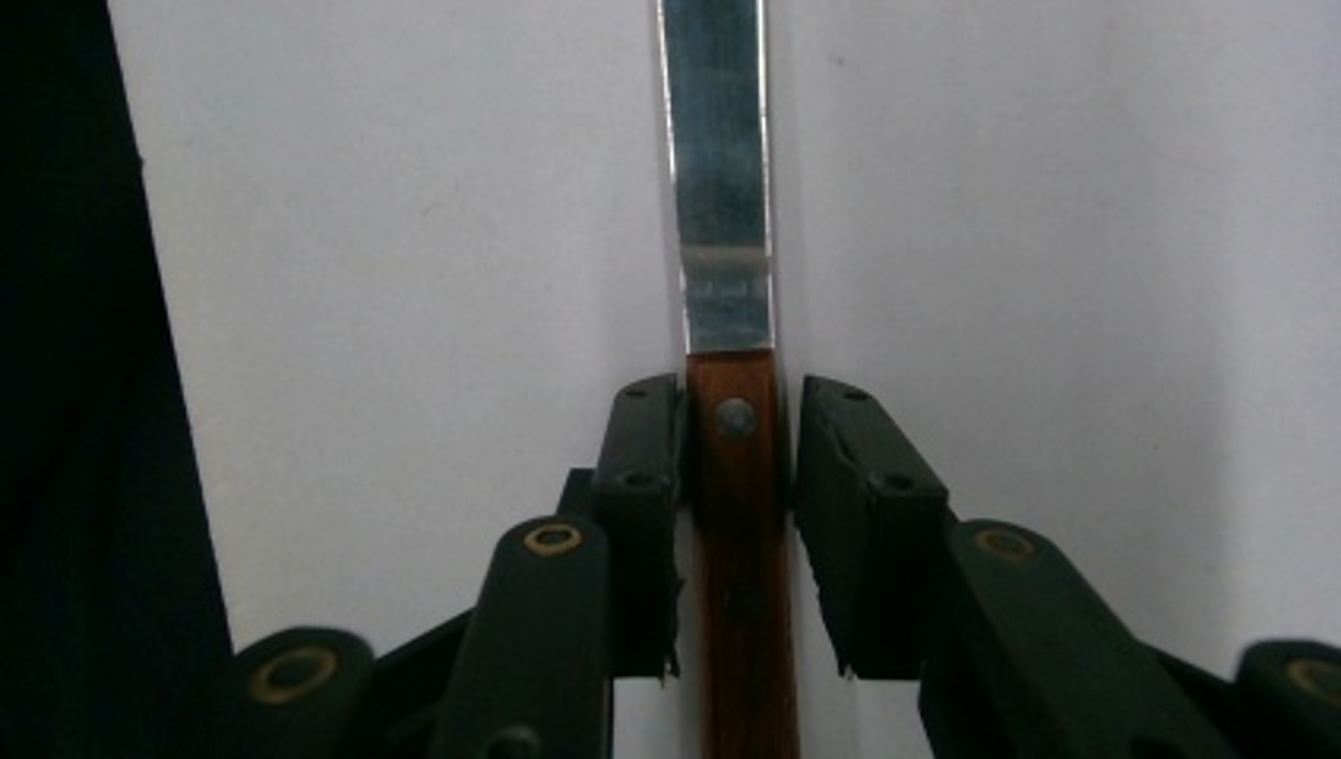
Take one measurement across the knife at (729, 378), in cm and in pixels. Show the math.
Real size ≈ 1.1 cm
Edge pixels: (689, 381), (777, 376)
Apparent size = √((777 − 689)² + (381 − 376)²) = 88 px
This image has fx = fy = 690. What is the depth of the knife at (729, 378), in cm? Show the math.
Depth = focal length × real size ÷ apparent size = 690 × 1.1 ÷ 88 = 8.6 cm
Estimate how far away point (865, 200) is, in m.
0.105
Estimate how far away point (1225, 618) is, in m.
0.113
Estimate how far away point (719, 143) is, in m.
0.087
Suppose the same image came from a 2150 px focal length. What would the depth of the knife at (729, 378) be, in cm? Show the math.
Depth = focal length × real size ÷ apparent size = 2150 × 1.1 ÷ 88 = 26.9 cm
